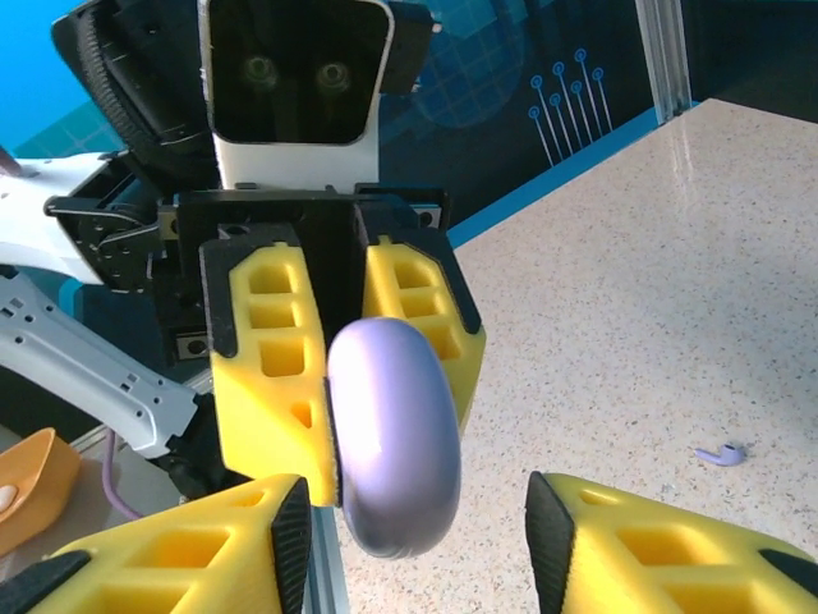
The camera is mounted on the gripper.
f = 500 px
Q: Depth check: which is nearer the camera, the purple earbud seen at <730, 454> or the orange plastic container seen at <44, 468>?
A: purple earbud
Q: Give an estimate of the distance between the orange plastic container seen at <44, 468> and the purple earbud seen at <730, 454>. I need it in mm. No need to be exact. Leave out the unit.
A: 844
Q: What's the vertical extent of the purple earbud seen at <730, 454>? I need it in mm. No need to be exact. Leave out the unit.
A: 16
